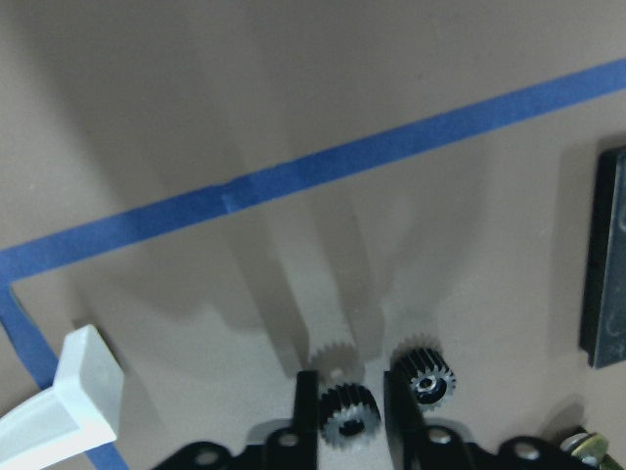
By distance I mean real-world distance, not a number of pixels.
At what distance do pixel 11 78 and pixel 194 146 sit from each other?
46mm

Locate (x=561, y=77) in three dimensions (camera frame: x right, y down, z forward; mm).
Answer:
(76, -49, 140)

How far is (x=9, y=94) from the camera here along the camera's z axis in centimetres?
11.1

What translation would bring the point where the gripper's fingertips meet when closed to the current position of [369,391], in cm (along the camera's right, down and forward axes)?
(0.7, -0.2, 0.4)

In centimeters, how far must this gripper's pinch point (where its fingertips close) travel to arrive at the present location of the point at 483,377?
6.0

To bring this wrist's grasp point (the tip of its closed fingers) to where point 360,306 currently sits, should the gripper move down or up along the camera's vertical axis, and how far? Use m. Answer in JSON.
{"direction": "up", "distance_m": 0.033}

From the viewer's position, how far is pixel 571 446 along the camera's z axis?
192mm

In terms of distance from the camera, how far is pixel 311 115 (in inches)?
5.07

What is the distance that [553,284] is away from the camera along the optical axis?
0.563 ft

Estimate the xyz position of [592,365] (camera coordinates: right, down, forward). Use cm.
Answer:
(11.0, 5.1, 18.1)

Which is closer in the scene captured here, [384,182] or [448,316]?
[384,182]

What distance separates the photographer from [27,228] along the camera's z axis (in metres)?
0.12

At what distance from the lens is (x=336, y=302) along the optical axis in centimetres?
15.5

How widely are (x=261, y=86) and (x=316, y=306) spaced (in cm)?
7.3

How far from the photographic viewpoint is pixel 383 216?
0.15 m

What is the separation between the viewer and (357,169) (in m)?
0.14

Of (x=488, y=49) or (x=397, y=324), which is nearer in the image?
(x=488, y=49)

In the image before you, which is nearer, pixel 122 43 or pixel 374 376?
pixel 122 43

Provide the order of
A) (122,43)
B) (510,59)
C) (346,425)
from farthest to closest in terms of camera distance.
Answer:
(346,425), (510,59), (122,43)

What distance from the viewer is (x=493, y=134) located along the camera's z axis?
143 mm

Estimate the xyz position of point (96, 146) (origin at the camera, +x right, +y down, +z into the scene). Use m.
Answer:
(-0.058, -0.024, 0.120)

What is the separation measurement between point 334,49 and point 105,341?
0.11m

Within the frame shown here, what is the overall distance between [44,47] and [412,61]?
0.312ft

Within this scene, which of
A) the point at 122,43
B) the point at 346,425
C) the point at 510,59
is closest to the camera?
the point at 122,43

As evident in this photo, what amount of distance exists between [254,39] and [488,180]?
85 millimetres

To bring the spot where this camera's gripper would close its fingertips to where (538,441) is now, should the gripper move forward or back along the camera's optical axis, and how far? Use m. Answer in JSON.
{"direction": "back", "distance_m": 0.054}

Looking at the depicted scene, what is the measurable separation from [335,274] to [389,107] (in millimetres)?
55
